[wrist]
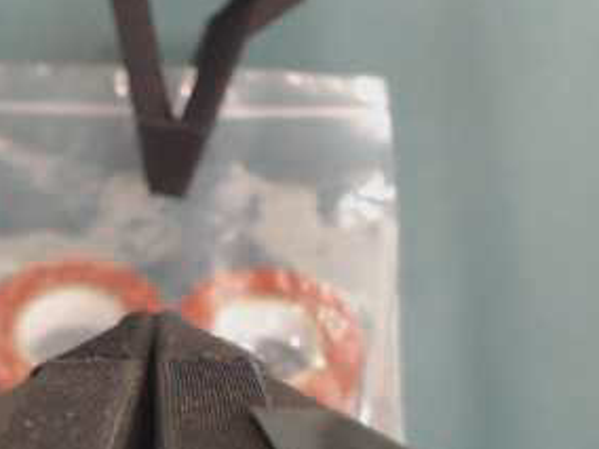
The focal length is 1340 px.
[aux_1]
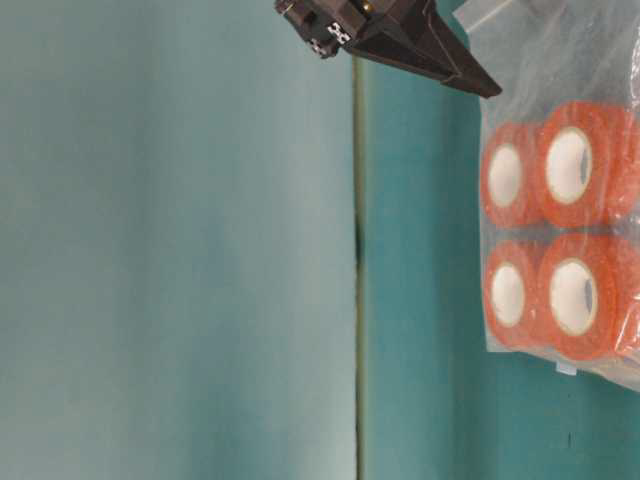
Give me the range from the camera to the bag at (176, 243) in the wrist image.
41.8 centimetres
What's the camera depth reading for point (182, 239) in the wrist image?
41.9 centimetres
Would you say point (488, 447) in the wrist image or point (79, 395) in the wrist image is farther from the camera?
point (488, 447) in the wrist image
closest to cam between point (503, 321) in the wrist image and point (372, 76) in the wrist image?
point (503, 321) in the wrist image
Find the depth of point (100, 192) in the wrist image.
43.0 centimetres
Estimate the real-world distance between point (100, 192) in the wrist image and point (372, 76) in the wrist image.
11.4 centimetres
